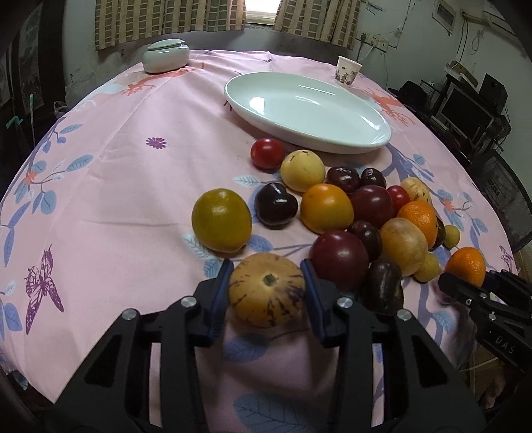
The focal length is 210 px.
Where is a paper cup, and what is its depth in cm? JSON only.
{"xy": [347, 70], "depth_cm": 42.9}
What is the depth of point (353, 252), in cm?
10.8
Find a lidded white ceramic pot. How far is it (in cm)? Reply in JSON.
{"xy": [166, 55], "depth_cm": 36.5}
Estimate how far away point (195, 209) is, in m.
0.120
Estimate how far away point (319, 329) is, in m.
0.071
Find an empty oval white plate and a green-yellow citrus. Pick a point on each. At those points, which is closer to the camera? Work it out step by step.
Empty oval white plate: at (379, 133), depth ≈ 25.8 cm
Green-yellow citrus: at (220, 219), depth ≈ 11.6 cm
Compare the depths: 11.6 < 25.8
Closer: green-yellow citrus
